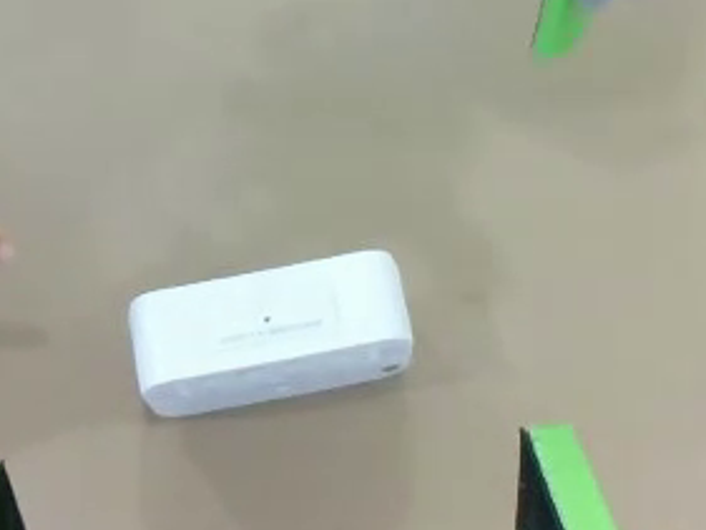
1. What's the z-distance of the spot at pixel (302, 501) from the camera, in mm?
463 mm
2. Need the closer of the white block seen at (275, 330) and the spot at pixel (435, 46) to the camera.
the white block seen at (275, 330)
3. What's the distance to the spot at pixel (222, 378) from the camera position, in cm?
42.9 cm
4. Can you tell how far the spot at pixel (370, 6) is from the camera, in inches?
23.7 in
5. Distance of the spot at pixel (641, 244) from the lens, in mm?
526 mm
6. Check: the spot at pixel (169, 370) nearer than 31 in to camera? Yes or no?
yes
